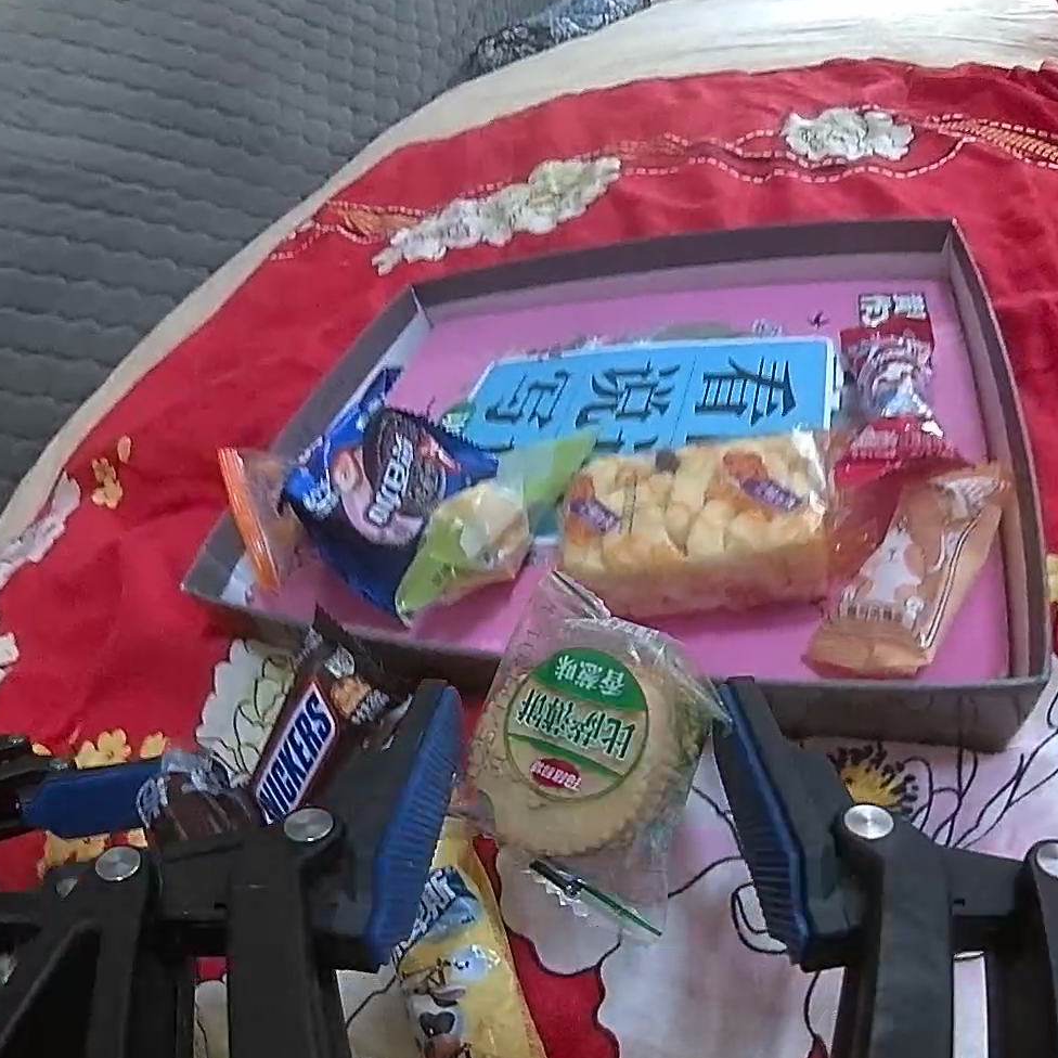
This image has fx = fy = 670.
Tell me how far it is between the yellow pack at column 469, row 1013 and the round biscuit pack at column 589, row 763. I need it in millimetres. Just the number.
77
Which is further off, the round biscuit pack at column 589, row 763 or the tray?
tray
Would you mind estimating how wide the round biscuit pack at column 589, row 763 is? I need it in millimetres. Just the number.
39
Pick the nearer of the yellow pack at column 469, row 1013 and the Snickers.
yellow pack
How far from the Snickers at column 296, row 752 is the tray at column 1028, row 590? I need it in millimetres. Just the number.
216
